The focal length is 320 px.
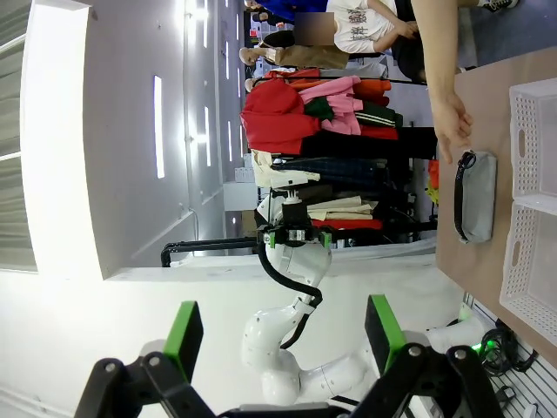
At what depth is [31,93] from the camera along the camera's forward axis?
1.553 meters

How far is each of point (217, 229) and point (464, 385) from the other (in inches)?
193.96

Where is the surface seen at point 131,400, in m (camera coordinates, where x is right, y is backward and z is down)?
(-0.054, -0.091, 0.067)

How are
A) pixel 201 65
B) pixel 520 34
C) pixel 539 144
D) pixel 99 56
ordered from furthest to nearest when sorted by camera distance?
pixel 201 65
pixel 99 56
pixel 520 34
pixel 539 144

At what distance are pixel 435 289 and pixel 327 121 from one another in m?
1.318

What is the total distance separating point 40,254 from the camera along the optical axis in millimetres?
1820

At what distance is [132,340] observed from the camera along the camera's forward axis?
1.935 m

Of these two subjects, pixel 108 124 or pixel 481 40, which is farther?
pixel 108 124

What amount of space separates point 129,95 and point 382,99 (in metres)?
1.934

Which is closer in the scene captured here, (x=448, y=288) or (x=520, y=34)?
(x=520, y=34)

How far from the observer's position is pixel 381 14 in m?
1.589

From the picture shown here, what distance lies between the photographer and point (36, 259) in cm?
182.9

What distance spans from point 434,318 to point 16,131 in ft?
12.010

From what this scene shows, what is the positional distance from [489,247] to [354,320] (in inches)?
56.13

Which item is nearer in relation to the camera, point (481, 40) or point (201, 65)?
point (481, 40)

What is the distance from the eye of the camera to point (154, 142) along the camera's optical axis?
2783mm

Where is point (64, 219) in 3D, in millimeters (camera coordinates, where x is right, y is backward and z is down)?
(-1437, -1767, 41)

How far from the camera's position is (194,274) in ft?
6.404

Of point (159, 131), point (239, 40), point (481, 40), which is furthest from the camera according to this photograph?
point (239, 40)

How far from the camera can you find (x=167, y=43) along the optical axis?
296.8cm

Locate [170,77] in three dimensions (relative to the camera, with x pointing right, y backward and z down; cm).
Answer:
(-120.9, -310.5, -149.9)

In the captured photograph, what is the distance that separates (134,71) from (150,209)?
1237 millimetres

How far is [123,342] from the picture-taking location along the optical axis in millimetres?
1942
